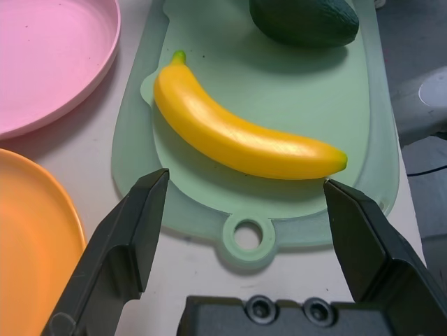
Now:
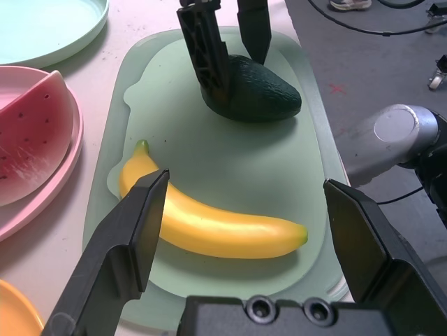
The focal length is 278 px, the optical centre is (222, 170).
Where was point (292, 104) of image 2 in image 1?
[349, 28]
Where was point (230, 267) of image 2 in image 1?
[259, 186]
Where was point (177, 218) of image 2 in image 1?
[211, 125]
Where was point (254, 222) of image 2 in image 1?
[293, 140]
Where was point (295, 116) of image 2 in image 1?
[348, 46]
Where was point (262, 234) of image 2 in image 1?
[300, 153]
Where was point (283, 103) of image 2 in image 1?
[339, 24]
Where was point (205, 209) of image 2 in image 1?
[242, 122]
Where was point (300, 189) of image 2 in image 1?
[342, 121]
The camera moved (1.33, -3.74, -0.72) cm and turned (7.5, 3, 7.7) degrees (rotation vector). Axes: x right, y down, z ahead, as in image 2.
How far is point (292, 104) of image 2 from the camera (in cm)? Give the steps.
Match in image 1: (349, 28)
Lens distortion: small
Corrected for the turn = (349, 28) rotated by (-7.5, -3, -7.7) degrees = (309, 60)
Parallax in y = 60 - 104 = -44 px
Pixels from centre = 60 - 170 = -110 px
Depth = (focal length · move down - pixels from centre · move ahead) / parallax = (278 · (-3.74) - (-110) · (-0.72)) / (-44) = (-1039.72 - 79.2) / (-44) = -1118.92 / (-44) = 25.4 cm
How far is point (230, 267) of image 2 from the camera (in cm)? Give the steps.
Match in image 1: (259, 186)
Lens distortion: small
Corrected for the turn = (259, 186) rotated by (-7.5, -3, -7.7) degrees = (249, 218)
Parallax in y = 218 - 267 = -49 px
Pixels from centre = 218 - 170 = 48 px
Depth = (focal length · move down - pixels from centre · move ahead) / parallax = (278 · (-3.74) - 48 · (-0.72)) / (-49) = (-1039.72 - (-34.56)) / (-49) = -1005.16 / (-49) = 20.5 cm
